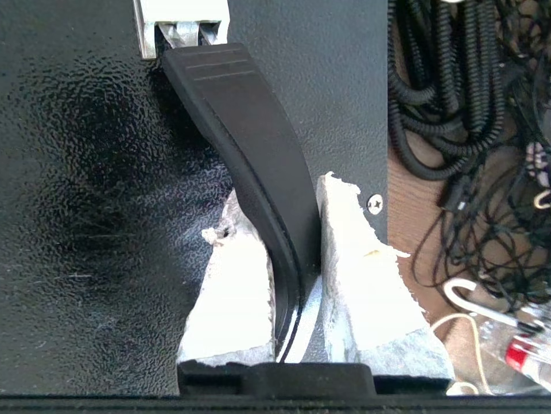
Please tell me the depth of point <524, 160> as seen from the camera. Somewhere near 25.4 in.
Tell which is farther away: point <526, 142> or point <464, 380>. Point <464, 380>, it's more distant.
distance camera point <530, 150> Point <530, 150> sits about 25.3 in away.
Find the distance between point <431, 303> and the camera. Depth: 27.6 in.
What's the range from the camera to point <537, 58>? Looks like 24.6 in.
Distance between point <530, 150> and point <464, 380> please Just about 18.3 in.
